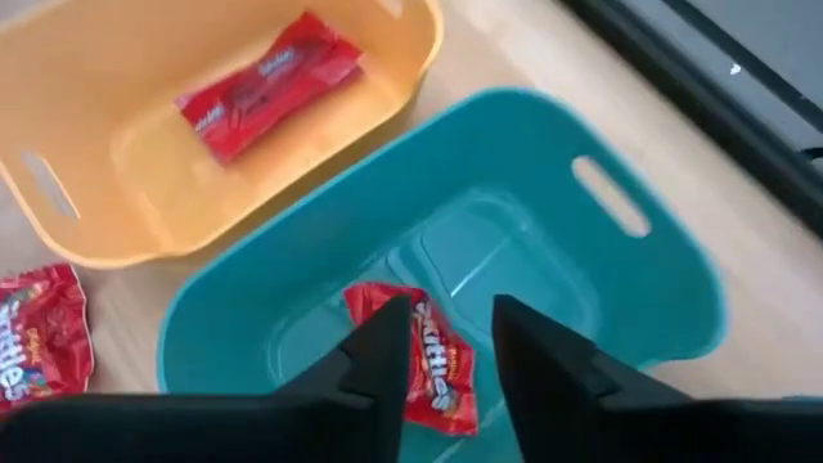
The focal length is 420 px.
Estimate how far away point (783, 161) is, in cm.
25.3
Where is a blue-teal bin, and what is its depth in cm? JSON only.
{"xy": [461, 216], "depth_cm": 25.2}
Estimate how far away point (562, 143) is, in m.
0.199
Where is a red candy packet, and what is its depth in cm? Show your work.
Pixel: (233, 111)
Opposite edges: (198, 133), (341, 37)
Span in the image = sqrt((341 - 198)^2 + (133 - 37)^2) = 172 px
True span: about 11.2 cm
Distance = focal length * true span / span in the image = 420 * 11.2 / 172 = 27.3 cm
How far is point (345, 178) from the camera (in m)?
0.178
